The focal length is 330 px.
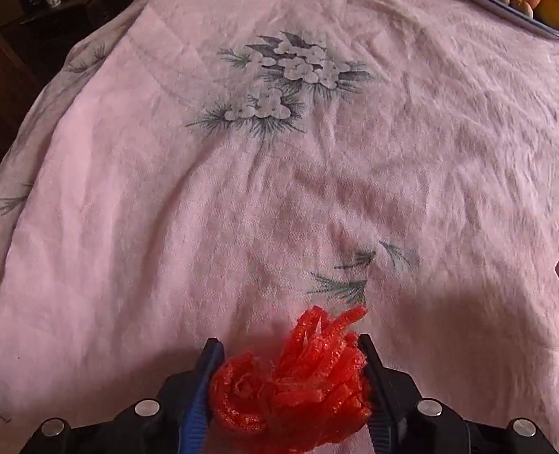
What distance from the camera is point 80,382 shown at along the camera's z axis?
11.5 centimetres

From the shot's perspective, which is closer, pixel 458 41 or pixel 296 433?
pixel 296 433

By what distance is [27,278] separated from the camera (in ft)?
0.389

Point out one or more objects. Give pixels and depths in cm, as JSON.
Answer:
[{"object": "pink flowered tablecloth", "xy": [315, 176], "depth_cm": 15.7}]

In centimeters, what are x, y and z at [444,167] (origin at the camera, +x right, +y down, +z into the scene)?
(8.8, -3.4, 16.0)

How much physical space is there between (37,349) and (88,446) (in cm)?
8.3

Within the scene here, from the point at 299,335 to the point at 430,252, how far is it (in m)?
0.081

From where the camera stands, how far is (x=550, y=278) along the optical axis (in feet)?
0.448

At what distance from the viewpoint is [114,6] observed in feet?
1.635

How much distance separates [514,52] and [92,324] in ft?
1.275

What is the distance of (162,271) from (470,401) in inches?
5.89

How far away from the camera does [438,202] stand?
0.499 feet

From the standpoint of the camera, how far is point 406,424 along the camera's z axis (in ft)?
0.222

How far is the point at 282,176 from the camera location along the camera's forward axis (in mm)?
157

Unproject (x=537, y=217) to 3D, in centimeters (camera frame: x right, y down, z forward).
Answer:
(15.1, -1.0, 15.2)

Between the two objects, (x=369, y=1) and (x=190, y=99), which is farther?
(x=369, y=1)

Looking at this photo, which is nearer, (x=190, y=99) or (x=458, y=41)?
(x=190, y=99)

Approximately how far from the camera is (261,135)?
0.546ft
